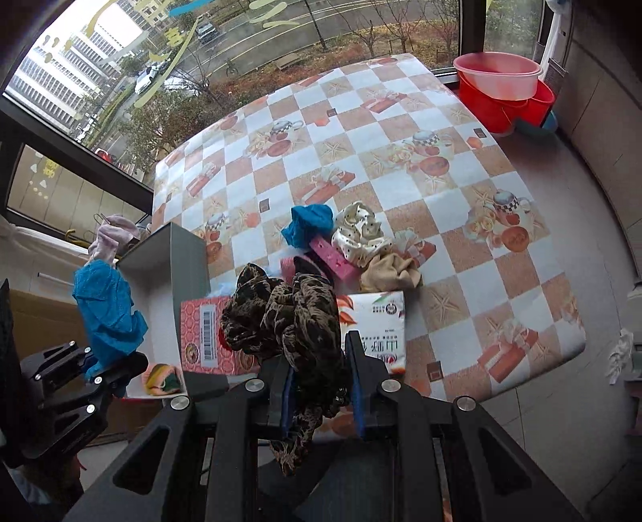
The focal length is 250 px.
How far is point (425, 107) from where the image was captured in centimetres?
38.2

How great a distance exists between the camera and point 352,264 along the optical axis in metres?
0.310

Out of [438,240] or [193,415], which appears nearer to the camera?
[193,415]

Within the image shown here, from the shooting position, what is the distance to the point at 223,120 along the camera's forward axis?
1.713 feet

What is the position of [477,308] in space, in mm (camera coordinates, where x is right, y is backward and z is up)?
(211, -290, -47)

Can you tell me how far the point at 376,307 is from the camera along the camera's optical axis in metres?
0.269

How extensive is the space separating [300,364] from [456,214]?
0.340 m

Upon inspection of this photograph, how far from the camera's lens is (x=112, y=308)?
10.9cm

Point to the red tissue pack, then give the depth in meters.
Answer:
[208, 332], 0.222 meters

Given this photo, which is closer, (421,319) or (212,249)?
(421,319)

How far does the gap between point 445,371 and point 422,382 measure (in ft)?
0.114

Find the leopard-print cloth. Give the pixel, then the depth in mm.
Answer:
(289, 317), 99 mm

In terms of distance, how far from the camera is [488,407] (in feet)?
2.189

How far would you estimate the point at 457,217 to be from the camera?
12.79 inches

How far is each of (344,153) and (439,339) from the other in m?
0.344

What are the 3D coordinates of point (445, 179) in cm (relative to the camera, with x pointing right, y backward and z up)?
(19.7, -34.2, 15.2)

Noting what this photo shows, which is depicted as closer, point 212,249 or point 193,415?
point 193,415

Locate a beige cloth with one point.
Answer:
(391, 274)

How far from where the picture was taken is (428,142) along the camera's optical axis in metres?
0.364

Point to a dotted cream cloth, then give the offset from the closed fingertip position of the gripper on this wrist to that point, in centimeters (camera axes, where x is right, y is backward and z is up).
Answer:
(361, 233), offset (4.7, -17.9, 8.8)

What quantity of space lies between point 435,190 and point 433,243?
0.297ft
